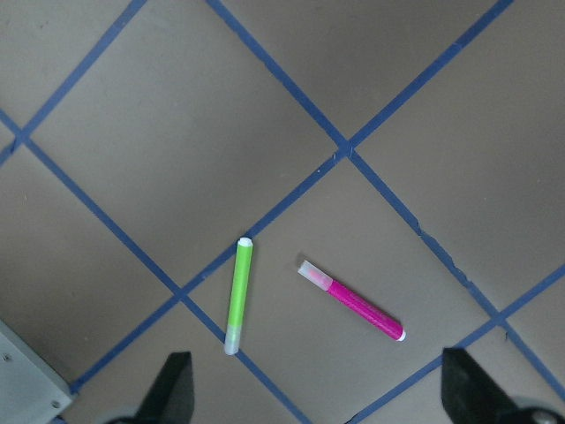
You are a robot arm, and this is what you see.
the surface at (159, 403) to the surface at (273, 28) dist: 13.9 in
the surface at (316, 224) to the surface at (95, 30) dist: 11.5 in
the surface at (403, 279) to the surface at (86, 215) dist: 13.4 in
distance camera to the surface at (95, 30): 15.9 in
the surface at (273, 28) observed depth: 15.2 in
